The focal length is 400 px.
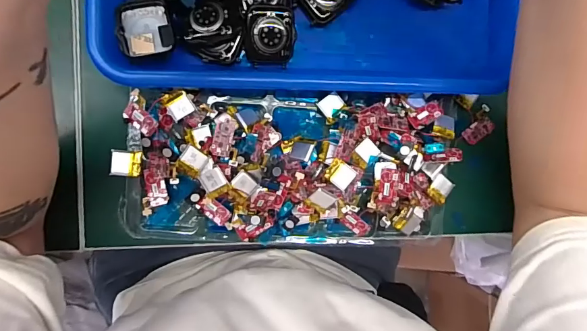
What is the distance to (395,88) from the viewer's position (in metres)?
0.334

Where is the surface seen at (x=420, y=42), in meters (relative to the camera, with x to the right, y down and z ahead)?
(0.106, -0.102, 0.336)

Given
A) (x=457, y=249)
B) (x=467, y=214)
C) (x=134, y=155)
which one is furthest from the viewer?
(x=457, y=249)

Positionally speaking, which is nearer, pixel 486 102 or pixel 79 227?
pixel 79 227

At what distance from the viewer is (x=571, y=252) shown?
0.842 ft

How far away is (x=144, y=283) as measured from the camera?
47.2 centimetres

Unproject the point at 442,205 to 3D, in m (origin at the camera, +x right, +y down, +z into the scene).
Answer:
(0.128, 0.034, 0.345)

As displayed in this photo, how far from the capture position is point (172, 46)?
29.0 centimetres

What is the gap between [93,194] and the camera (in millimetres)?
327

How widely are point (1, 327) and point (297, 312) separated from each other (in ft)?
0.584

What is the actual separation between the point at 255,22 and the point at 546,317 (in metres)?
0.271

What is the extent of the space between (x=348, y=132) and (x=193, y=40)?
135 mm

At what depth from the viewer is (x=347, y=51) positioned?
0.322 metres

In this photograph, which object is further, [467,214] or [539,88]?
[467,214]

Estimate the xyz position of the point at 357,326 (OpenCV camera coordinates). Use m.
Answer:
(0.046, 0.115, 0.287)

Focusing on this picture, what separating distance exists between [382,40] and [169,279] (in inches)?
13.81

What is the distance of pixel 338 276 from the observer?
493 millimetres

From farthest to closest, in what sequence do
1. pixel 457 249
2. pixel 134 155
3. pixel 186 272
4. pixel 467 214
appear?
pixel 457 249, pixel 186 272, pixel 467 214, pixel 134 155

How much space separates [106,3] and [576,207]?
0.354 meters

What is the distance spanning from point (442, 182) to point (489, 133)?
0.065m

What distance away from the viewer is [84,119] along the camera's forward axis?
1.038 feet

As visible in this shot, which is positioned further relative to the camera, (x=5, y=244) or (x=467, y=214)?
(x=467, y=214)

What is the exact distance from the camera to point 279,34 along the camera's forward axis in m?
0.296
